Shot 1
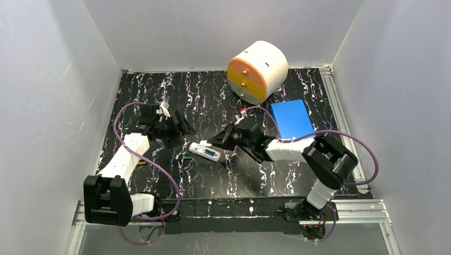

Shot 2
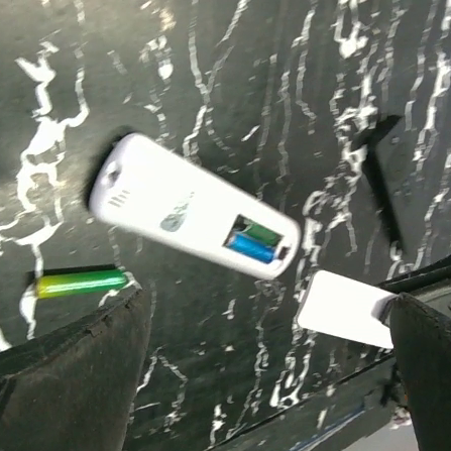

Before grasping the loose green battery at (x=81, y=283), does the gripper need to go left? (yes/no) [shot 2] yes
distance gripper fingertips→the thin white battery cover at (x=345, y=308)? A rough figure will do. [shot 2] 6 cm
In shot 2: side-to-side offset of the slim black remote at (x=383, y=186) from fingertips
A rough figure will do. 9 cm right
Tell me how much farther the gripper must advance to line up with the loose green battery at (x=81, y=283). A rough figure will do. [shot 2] 4 cm
